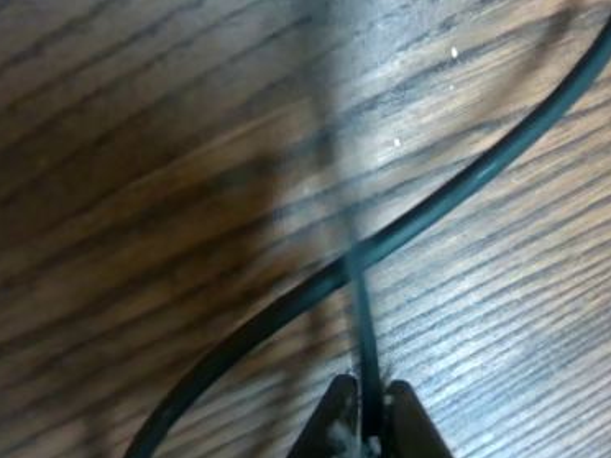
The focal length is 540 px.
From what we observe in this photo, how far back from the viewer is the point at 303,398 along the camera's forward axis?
0.110m

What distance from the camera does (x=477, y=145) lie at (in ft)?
0.327

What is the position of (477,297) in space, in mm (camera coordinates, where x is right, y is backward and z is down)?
(36, -109, 15)

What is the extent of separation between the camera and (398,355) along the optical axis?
0.110m

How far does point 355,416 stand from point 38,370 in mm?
57

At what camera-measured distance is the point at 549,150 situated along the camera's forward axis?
10.2 cm

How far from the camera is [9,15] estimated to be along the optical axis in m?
0.084

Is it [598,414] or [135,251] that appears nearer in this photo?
[135,251]

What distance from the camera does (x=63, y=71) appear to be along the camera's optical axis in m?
0.087

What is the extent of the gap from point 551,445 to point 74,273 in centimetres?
11.2

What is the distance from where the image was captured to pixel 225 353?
104mm

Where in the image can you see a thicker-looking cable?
(496, 158)

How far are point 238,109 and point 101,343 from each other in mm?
48

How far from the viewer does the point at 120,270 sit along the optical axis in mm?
97

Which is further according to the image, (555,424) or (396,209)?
(555,424)

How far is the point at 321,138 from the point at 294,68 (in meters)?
0.013

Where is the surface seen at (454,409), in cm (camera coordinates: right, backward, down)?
(3.3, -11.7, 4.0)
